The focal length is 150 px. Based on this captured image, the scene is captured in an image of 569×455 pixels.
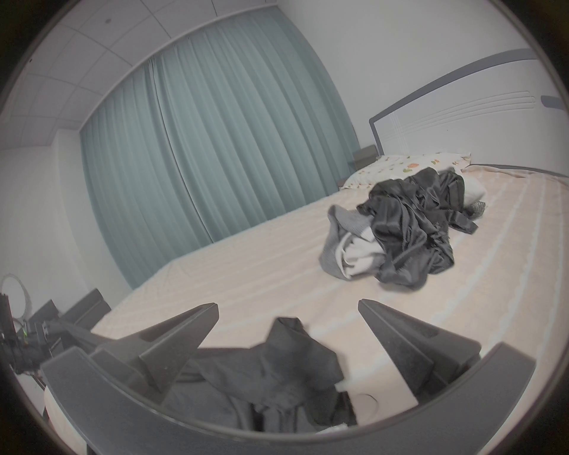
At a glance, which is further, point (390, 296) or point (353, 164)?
point (353, 164)

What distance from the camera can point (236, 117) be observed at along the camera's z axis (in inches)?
46.37

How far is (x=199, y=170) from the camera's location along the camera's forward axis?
4.190 ft

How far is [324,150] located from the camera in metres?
1.345

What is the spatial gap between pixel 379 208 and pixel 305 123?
54.13 inches

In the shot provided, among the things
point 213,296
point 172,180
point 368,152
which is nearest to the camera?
point 213,296

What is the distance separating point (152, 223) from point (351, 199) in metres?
1.902

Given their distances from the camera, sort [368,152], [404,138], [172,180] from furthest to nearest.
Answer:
[172,180] > [368,152] > [404,138]

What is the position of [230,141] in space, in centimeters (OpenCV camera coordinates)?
(-48.0, -78.2, 123.2)

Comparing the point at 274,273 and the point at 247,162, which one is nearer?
the point at 274,273

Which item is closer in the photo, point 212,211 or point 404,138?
point 404,138

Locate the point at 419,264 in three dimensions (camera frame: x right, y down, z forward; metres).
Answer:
(0.199, 0.053, 0.175)

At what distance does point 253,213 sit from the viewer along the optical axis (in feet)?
4.633

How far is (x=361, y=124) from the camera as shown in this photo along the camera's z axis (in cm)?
111.9

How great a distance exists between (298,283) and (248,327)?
130mm

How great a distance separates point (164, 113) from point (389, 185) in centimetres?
197.6

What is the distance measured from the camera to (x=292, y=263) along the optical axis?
1.312 ft

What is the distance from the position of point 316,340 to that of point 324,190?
1.390 m

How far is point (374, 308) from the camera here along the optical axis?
7.1 centimetres

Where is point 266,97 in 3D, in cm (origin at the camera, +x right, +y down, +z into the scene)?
(-15.7, -120.5, 114.5)

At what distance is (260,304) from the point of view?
28.8 cm

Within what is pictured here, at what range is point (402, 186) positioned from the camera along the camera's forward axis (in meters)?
0.279

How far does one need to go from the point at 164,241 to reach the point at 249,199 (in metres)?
1.087
